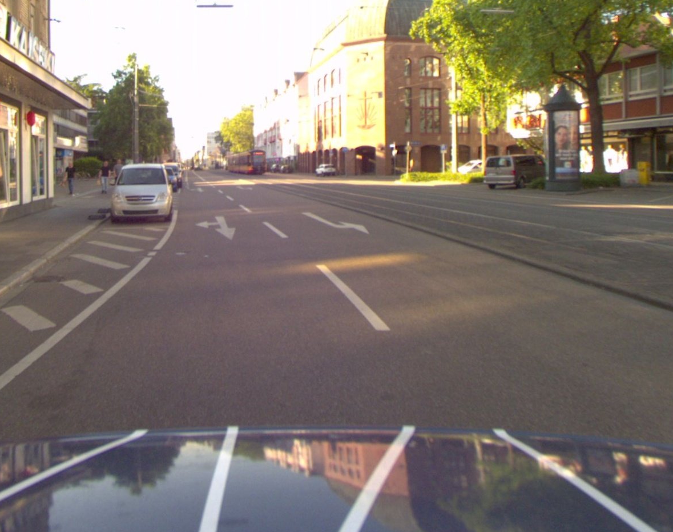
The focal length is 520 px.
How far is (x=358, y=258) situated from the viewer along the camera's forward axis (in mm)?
9197

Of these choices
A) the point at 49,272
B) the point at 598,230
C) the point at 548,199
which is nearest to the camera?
the point at 49,272

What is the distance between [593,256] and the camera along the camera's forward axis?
937 centimetres

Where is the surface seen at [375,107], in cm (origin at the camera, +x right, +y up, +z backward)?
(437, 1854, -6109)

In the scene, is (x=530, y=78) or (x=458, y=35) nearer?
(x=530, y=78)

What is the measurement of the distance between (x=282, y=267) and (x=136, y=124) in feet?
174

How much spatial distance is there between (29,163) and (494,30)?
2832 centimetres

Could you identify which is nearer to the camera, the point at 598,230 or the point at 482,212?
the point at 598,230

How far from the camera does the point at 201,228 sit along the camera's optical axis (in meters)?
13.0

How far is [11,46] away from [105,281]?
6.88m

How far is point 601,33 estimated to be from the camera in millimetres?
30739

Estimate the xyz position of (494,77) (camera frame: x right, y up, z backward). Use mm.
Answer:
(11289, 13902, -39320)

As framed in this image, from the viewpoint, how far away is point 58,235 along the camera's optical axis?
11270 mm

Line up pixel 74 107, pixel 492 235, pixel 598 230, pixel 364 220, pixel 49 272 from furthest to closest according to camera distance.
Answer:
pixel 74 107, pixel 364 220, pixel 598 230, pixel 492 235, pixel 49 272

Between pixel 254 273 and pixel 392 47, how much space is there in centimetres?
5821

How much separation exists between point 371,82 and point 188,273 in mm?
57479

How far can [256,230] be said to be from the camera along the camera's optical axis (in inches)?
503

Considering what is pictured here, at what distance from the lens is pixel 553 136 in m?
27.9

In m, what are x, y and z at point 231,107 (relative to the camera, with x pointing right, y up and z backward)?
(-10.43, 15.48, -48.76)

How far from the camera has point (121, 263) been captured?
27.9 ft

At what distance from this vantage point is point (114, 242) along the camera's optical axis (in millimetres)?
10776

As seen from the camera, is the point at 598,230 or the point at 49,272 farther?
the point at 598,230

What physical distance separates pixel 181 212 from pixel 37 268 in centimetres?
993
